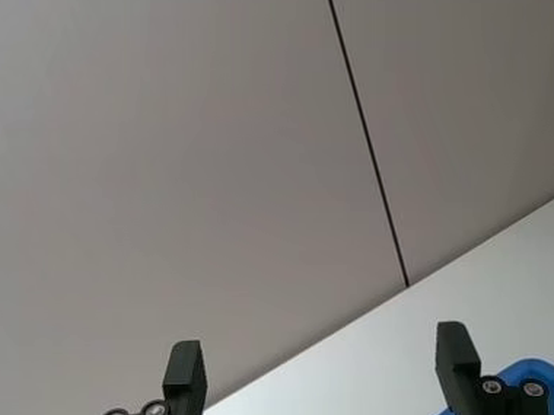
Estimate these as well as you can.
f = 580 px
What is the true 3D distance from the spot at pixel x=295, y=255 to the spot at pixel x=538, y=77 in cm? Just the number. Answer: 34.7
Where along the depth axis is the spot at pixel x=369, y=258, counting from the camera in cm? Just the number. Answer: 58.5
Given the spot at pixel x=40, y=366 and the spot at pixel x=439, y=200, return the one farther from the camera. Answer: spot at pixel x=439, y=200
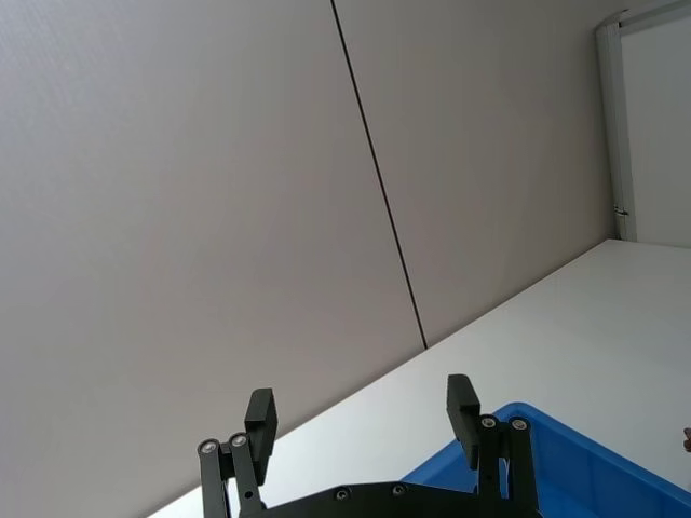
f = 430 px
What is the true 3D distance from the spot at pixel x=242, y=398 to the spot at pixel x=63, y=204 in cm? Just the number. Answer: 27.7
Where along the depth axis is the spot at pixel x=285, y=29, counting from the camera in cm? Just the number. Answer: 45.7
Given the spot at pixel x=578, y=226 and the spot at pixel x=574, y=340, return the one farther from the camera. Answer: spot at pixel x=578, y=226
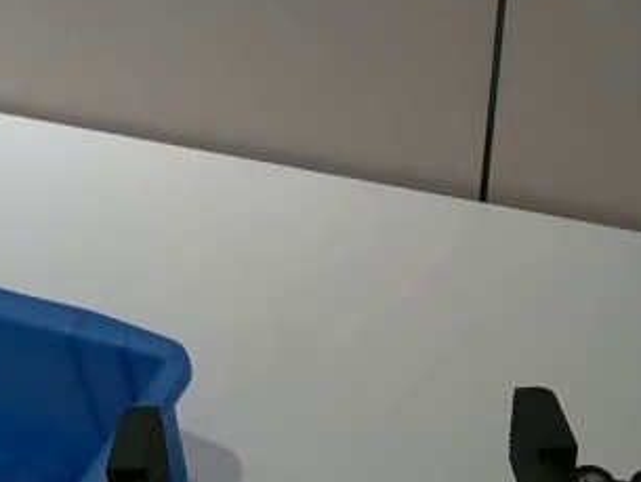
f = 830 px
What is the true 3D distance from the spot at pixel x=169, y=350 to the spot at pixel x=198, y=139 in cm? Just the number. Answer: 27.4
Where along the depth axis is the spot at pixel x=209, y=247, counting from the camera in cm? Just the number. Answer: 47.3
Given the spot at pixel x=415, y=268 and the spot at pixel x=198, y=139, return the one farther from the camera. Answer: spot at pixel x=198, y=139
